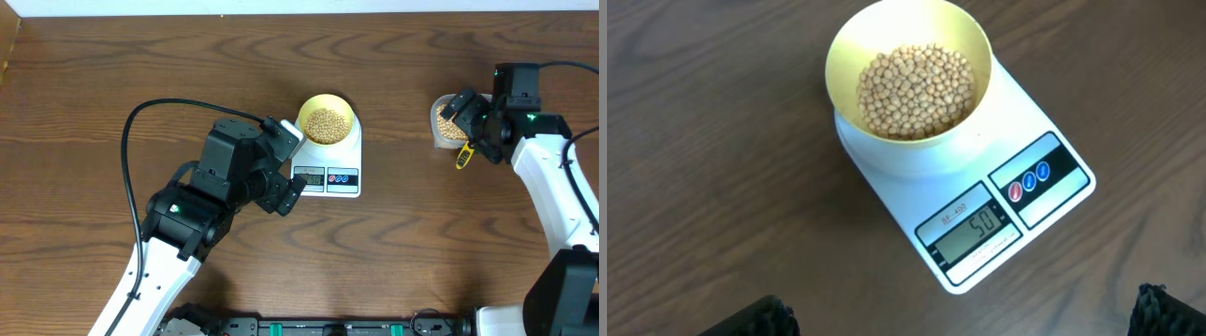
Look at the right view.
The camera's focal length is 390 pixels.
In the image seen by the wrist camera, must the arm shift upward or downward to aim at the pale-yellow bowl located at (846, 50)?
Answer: Up
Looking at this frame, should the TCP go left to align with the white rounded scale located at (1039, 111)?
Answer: No
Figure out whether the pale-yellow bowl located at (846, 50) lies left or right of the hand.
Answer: Left
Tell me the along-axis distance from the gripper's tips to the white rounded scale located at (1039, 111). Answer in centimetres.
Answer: ~25.5 cm
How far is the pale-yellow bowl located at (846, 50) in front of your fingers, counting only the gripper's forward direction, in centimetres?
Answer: ~23.3 cm
